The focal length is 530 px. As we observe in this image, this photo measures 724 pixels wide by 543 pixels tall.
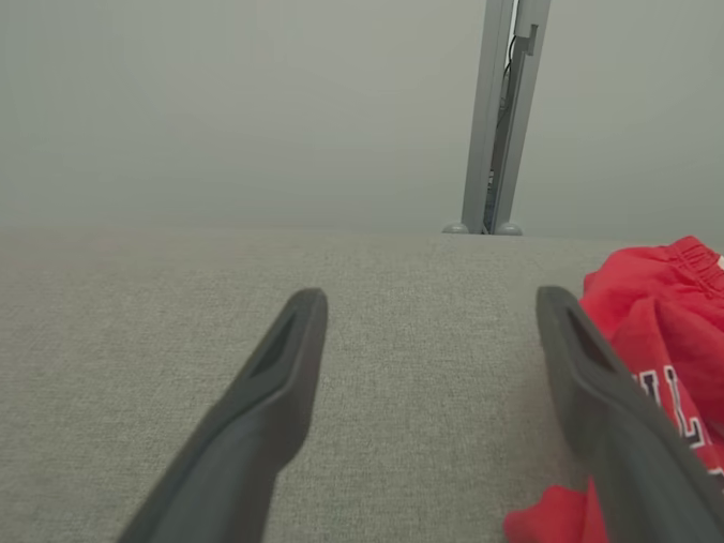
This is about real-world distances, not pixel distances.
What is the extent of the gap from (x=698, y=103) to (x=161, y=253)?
63.8 centimetres

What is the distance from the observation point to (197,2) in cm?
60.2

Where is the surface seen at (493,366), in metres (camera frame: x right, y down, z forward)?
(0.070, 0.051, 0.271)

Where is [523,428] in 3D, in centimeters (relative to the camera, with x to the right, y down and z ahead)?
(7.4, 7.3, 23.4)

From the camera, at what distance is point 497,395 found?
9.95 inches

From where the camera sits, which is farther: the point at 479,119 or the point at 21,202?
the point at 21,202

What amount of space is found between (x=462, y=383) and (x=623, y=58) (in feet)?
1.74

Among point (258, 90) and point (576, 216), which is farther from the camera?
point (576, 216)

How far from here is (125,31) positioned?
0.62m

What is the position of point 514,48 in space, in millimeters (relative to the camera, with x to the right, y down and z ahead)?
(182, -267, 606)

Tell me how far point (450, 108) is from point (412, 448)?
50.2cm

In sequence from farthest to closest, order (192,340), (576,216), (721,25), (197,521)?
(576,216), (721,25), (192,340), (197,521)

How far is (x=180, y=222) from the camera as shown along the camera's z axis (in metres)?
0.74

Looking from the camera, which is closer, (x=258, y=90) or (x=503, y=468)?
(x=503, y=468)

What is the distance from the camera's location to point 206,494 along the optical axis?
0.222 feet

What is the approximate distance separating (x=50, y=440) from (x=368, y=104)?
19.97 inches

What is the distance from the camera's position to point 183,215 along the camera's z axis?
2.418 ft

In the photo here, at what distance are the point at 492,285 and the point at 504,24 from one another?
0.39 metres

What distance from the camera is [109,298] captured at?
1.104ft

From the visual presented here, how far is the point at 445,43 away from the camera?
601 millimetres

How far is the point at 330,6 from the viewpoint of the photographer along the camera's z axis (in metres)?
0.59

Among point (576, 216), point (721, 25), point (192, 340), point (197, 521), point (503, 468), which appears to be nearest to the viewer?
point (197, 521)

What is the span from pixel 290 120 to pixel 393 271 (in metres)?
0.37
